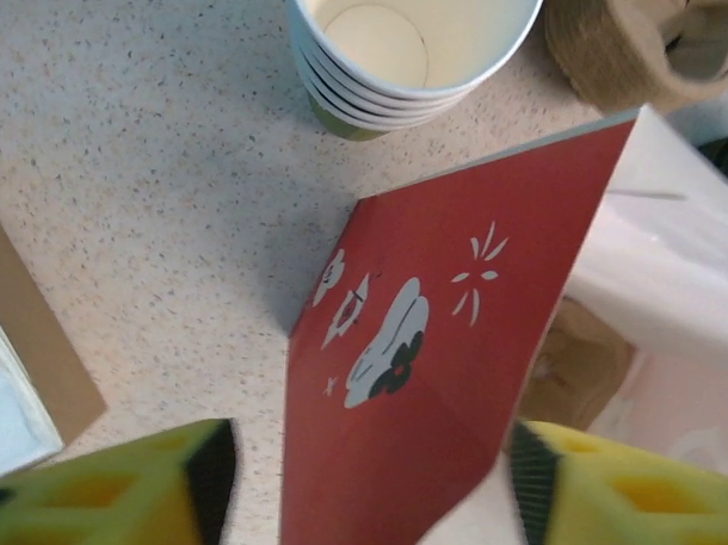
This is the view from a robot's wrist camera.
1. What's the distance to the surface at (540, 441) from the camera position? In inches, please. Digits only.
3.1
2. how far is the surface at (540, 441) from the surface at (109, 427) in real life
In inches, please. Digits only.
12.7
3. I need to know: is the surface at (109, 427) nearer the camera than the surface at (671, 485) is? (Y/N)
N
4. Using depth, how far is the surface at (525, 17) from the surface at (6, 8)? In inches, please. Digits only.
12.3
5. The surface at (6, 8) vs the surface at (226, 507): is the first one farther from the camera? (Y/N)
Y
